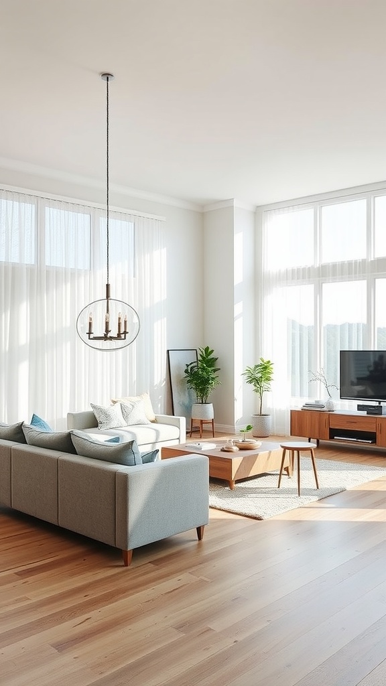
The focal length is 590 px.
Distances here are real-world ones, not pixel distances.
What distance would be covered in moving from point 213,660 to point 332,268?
21.7 feet

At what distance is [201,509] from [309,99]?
3.57m

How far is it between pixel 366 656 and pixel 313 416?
215 inches

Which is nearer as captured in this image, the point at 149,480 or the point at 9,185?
the point at 149,480

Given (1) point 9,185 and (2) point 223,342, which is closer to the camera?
(1) point 9,185

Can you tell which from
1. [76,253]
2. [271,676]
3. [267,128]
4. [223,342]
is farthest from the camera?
[223,342]

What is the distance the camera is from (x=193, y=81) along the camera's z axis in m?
4.78

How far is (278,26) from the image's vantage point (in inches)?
156

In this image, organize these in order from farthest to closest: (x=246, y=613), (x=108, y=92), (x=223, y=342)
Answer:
1. (x=223, y=342)
2. (x=108, y=92)
3. (x=246, y=613)

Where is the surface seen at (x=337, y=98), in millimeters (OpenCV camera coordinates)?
(1251, -2116, 5129)

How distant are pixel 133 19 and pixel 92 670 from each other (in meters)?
3.75

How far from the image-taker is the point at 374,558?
375 cm

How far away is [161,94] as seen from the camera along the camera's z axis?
16.5ft

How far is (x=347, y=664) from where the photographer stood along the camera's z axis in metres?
2.48

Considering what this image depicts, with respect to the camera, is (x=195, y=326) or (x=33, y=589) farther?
(x=195, y=326)

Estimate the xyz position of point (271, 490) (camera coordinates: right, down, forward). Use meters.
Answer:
(0.72, 1.35, 5.44)

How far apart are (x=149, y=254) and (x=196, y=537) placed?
5.11 metres

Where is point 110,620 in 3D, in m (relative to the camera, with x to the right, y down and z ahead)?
(-0.40, 1.36, 2.90)

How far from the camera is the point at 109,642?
105 inches

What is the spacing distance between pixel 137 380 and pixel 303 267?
293 centimetres

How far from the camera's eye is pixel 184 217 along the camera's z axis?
9.16 metres

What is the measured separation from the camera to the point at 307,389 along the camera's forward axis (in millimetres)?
8672

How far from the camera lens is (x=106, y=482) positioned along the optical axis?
368 centimetres
